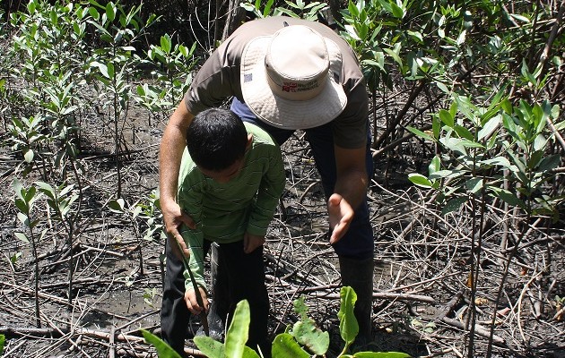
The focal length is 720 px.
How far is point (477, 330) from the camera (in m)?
3.059
